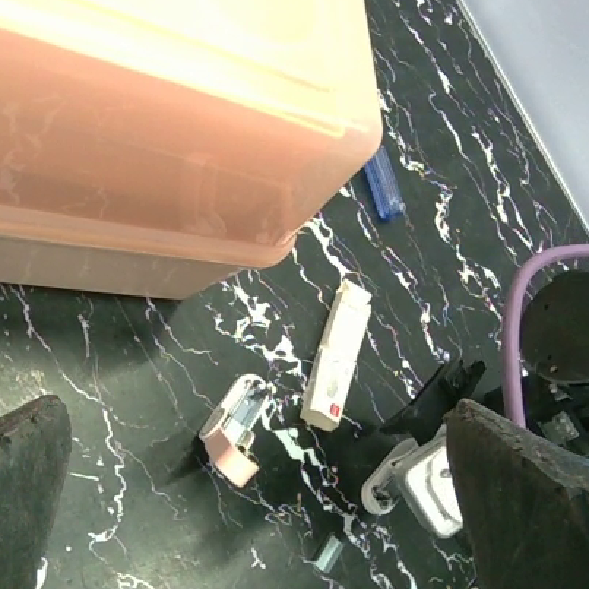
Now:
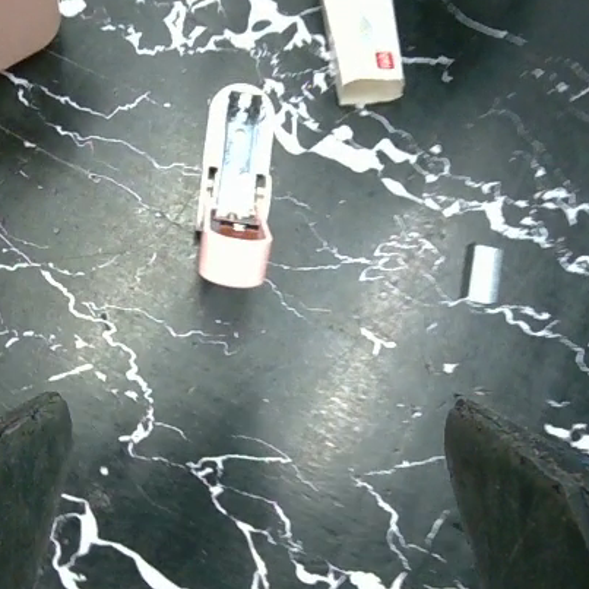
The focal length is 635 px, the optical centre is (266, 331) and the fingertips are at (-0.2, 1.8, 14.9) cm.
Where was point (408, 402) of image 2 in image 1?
out of view
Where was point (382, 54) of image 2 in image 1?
[334, 406]
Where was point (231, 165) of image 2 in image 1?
[235, 416]
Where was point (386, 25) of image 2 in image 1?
[343, 393]
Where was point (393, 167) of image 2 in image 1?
[310, 466]
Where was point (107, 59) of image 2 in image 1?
[199, 321]
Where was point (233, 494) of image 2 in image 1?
out of view
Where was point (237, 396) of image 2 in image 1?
[166, 547]
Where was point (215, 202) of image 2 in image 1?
[221, 430]
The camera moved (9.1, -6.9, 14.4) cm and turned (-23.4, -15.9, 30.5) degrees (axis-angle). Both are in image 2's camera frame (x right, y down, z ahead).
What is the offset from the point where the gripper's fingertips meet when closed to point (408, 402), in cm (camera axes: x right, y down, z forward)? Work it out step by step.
Match in image 1: out of view, so can't triangulate
Depth ≈ 27.2 cm
Right of the camera = (x − centre x) × depth ÷ focal length = (408 − 266) × 27.2 ÷ 635 = 6.1 cm
Down from the camera = (y − centre y) × depth ÷ focal length = (402 − 331) × 27.2 ÷ 635 = 3.0 cm
Offset = (right, down, depth) − fingertips = (6.1, 3.0, 27.2) − (-0.2, 1.8, 14.9) = (6.3, 1.2, 12.3) cm
Would the fingertips close on that exact spot? no
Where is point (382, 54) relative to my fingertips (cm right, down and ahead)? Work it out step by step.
Match in image 1: (334, 406)
Lens distortion: small
With the camera's turn undone = (334, 406) rotated by (23.4, 15.9, -30.5) degrees = (484, 44)
Parallax in x = 484 − 382 = 102 px
Pixels from centre = 484 − 266 = 218 px
Depth = (focal length × move right − pixels from centre × move ahead) ÷ parallax = (635 × 9.1 − 218 × 14.4) ÷ 102 = (5778.5 − 3139.2) ÷ 102 = 2639.3 ÷ 102 = 25.9 cm
Right of the camera = (x − centre x) × depth ÷ focal length = (382 − 266) × 25.9 ÷ 635 = 4.7 cm
Down from the camera = (y − centre y) × depth ÷ focal length = (54 − 331) × 25.9 ÷ 635 = -11.3 cm
Offset = (right, down, depth) − fingertips = (4.7, -11.3, 25.9) − (-0.2, 1.8, 14.9) = (4.9, -13.1, 11.0) cm
Would the fingertips close on that exact spot? no
